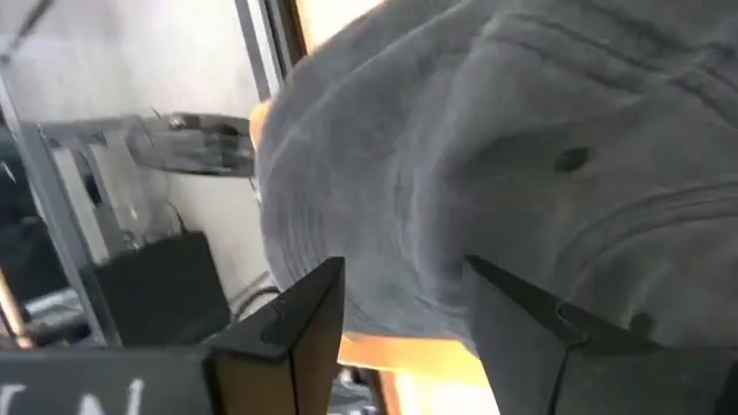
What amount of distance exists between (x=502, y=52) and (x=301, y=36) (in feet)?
0.76

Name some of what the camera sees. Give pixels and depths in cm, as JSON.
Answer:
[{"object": "top grey hat", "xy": [381, 232], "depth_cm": 14.0}]

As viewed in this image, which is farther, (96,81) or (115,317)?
(96,81)

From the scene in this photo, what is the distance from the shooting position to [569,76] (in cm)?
9.4

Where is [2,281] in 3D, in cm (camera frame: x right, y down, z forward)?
(-169.1, 32.4, 169.5)

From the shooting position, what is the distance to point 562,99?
96 millimetres

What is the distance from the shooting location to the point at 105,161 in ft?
8.29

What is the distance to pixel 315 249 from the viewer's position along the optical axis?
162mm

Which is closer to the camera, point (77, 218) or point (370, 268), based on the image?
point (370, 268)

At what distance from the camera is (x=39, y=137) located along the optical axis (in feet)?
6.16

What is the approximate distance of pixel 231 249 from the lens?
1.95 m

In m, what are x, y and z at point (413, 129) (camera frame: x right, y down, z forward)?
(0.014, -0.027, 0.124)

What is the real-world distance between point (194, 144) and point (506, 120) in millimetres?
1220

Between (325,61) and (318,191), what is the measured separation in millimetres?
59

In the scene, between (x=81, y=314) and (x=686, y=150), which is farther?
(x=81, y=314)

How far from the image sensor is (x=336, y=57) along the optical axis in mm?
161

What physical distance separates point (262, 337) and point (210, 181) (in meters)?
2.00

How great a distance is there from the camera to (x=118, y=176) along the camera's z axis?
8.218 ft
